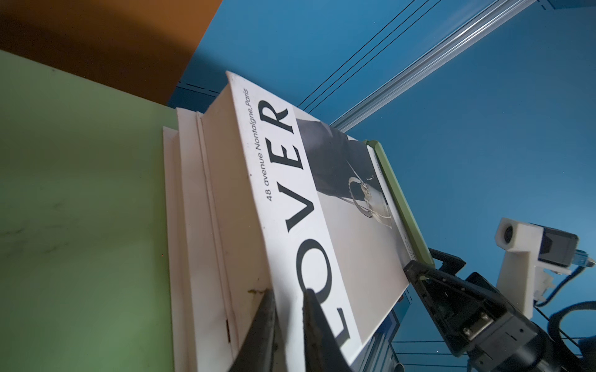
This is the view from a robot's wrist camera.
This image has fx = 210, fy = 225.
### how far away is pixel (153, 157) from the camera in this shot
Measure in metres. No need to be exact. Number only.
0.15

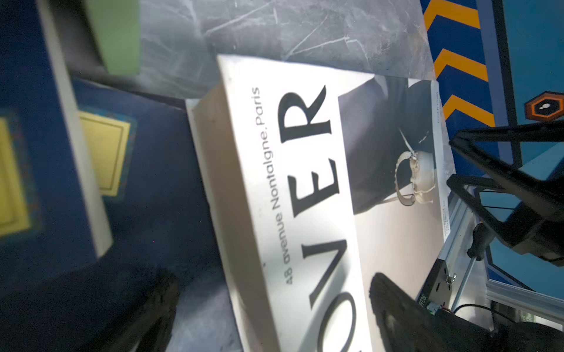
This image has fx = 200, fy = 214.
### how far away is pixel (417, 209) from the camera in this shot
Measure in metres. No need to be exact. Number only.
0.19

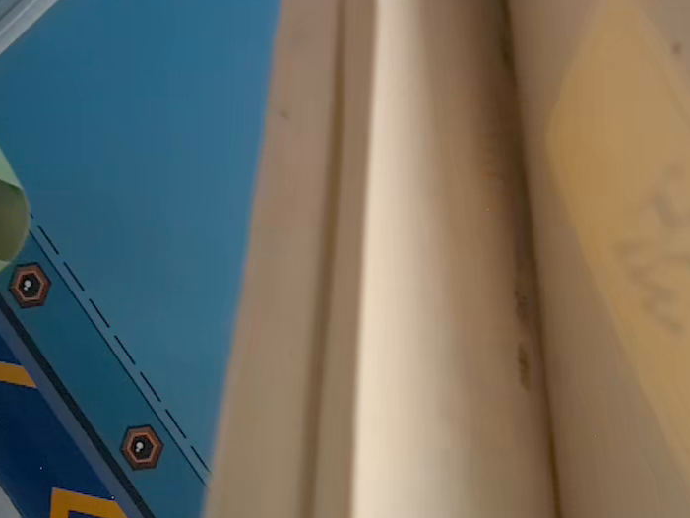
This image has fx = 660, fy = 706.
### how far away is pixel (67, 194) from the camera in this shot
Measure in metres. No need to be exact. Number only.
0.70

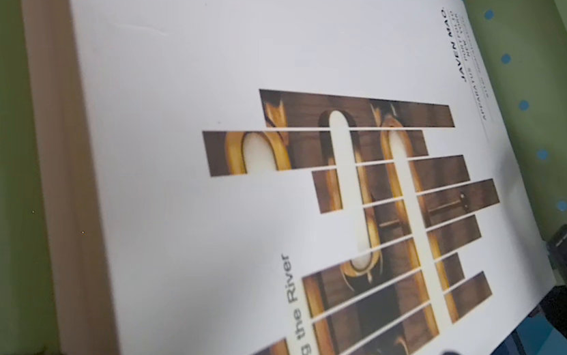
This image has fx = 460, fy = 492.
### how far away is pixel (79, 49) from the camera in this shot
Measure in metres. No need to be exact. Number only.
0.09

